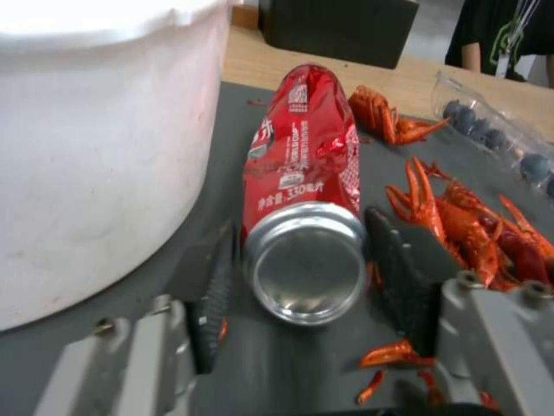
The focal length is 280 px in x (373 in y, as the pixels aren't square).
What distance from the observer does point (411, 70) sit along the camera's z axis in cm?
52.7

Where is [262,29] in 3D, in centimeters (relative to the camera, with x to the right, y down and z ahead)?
(-2.3, -22.0, 45.5)

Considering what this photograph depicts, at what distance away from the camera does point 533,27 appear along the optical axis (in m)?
1.47

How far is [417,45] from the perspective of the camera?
97.21 inches

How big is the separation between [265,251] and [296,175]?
0.03 m

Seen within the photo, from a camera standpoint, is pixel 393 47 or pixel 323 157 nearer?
pixel 323 157

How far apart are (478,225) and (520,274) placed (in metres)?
0.03

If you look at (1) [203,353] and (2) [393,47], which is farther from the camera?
(2) [393,47]

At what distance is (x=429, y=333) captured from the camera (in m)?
0.09

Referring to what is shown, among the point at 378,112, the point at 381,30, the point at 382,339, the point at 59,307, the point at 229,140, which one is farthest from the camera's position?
the point at 381,30

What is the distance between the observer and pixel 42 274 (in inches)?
3.97

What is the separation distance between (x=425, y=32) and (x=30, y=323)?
9.613 feet

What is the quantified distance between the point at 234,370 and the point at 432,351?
3.24 inches

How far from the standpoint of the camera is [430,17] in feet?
7.80

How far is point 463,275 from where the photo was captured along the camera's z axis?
80 mm

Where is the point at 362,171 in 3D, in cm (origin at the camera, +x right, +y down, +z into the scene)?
(7.7, -2.7, 25.4)

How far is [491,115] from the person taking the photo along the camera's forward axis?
0.984 feet

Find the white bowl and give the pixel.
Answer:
(98, 145)
